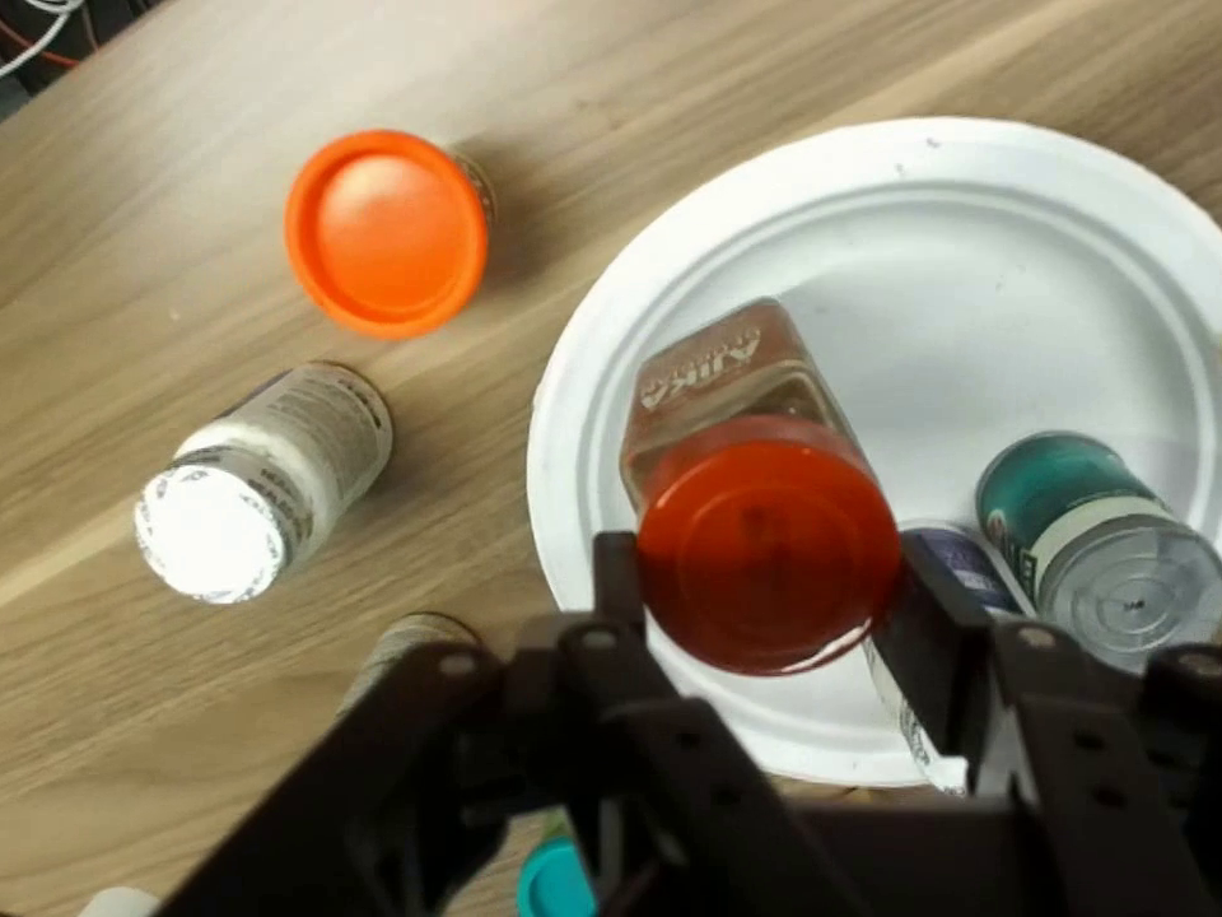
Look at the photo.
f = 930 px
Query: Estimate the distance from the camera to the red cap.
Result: 5.9 in
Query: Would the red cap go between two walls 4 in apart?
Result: yes
